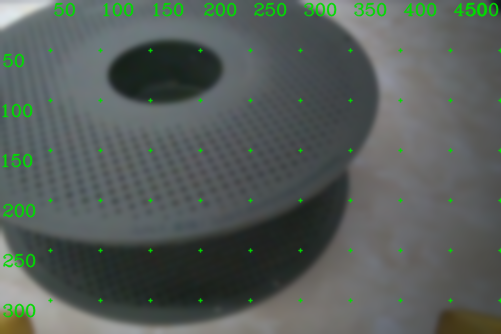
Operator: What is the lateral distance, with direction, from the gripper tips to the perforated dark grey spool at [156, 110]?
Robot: 3.3 centimetres to the left
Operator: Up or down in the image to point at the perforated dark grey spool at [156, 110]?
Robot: up
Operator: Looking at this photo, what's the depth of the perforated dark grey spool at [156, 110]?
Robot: 17.3 centimetres
